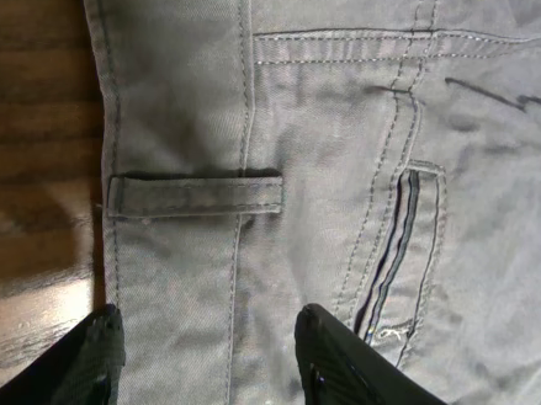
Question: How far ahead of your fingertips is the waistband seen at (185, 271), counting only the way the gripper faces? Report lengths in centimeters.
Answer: Around 2.5 centimeters.

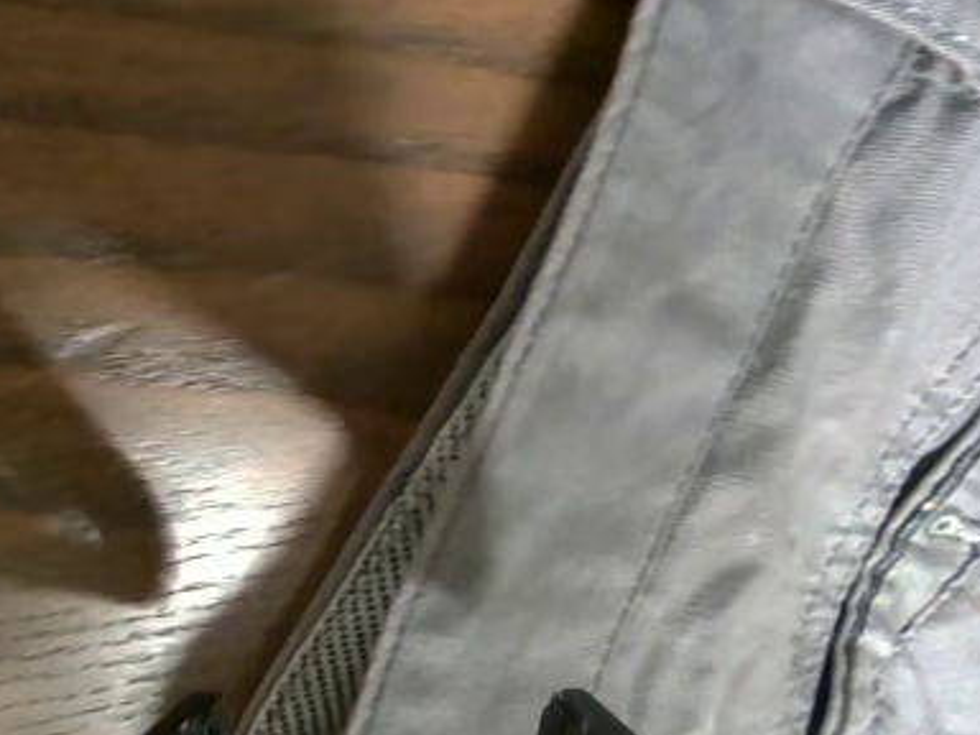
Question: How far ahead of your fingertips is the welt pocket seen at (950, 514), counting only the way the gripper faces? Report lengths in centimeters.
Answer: Around 6.1 centimeters.

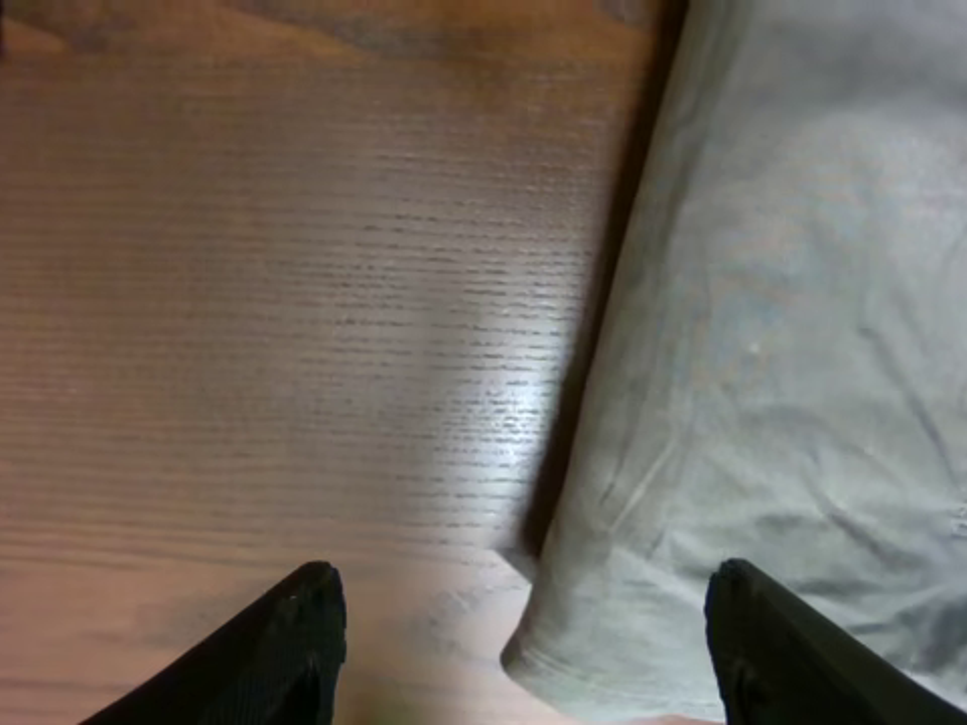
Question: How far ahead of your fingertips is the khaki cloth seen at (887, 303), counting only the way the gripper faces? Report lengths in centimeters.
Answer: Around 12.2 centimeters.

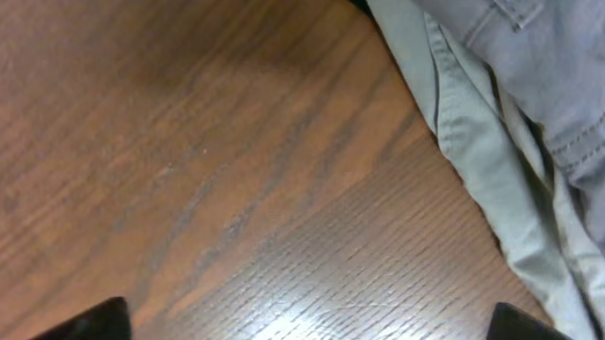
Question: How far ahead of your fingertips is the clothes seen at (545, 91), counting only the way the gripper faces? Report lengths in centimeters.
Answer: Around 7.0 centimeters.

